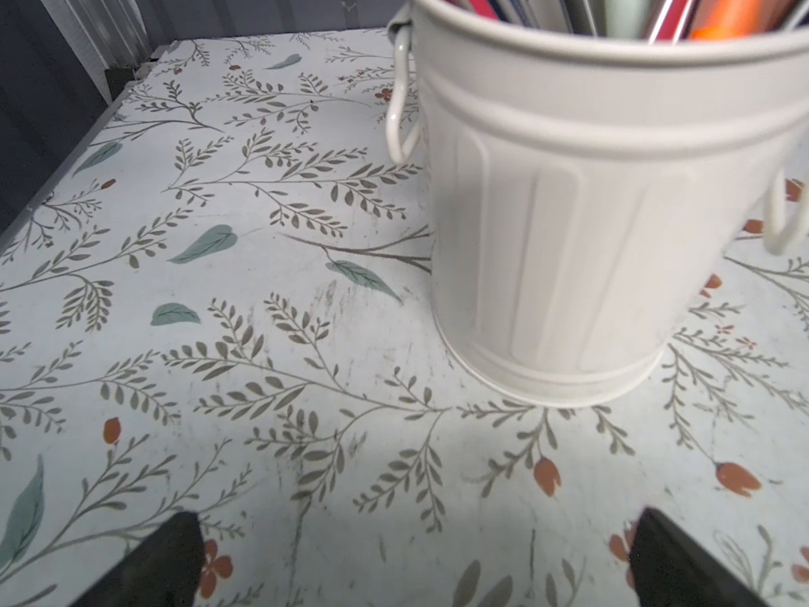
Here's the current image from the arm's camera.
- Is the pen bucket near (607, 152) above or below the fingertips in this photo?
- above
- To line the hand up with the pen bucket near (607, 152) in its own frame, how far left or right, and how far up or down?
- 0.034 m right, 0.073 m up
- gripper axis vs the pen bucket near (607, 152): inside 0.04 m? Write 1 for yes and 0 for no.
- 0
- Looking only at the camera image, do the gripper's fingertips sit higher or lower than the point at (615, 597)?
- higher
